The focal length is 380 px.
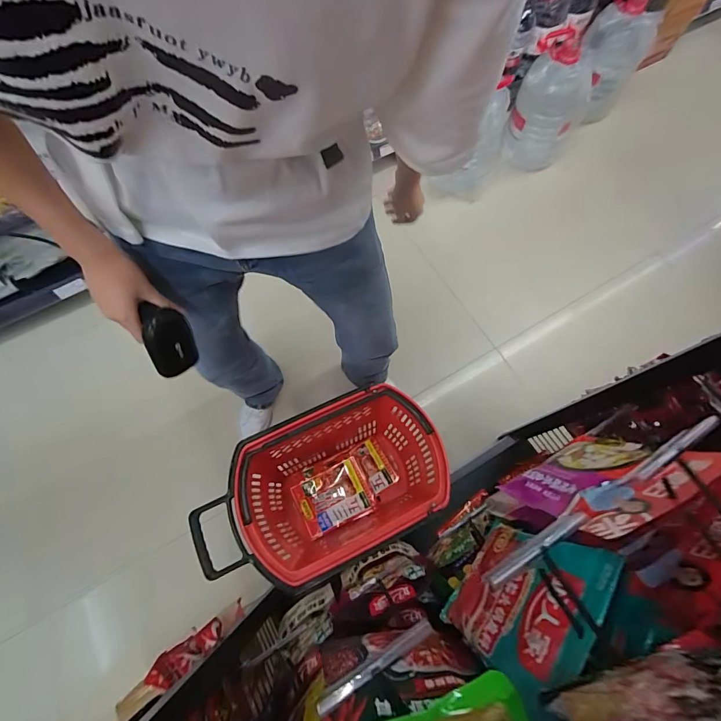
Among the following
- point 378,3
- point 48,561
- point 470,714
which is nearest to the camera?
point 378,3

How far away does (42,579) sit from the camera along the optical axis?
4.372ft

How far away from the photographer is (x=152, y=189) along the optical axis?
0.41 meters

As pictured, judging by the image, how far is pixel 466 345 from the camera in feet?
4.91

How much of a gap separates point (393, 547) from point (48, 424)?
3.827 feet

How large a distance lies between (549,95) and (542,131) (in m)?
0.12

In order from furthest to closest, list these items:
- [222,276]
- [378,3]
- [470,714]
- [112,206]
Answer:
[222,276] → [112,206] → [470,714] → [378,3]

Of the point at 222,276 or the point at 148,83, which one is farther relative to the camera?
the point at 222,276

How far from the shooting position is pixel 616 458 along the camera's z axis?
19.68 inches

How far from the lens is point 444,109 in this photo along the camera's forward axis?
313 mm

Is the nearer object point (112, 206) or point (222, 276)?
point (112, 206)

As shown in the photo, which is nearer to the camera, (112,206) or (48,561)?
(112,206)

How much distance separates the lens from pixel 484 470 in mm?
1262

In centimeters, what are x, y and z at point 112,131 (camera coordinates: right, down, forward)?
(-18.3, -16.8, 28.3)

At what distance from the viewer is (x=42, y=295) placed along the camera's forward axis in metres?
1.27

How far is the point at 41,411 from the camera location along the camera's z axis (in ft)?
3.98

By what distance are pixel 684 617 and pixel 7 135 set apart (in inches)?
31.14

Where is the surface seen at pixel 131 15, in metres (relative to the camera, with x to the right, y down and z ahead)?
(-0.130, -0.197, 0.219)

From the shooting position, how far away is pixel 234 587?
3.774 feet

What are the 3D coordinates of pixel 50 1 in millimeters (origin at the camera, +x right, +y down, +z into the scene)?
(-164, -189, 203)

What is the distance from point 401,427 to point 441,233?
0.99m

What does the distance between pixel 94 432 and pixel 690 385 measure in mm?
1691

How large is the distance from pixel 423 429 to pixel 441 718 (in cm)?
67.0
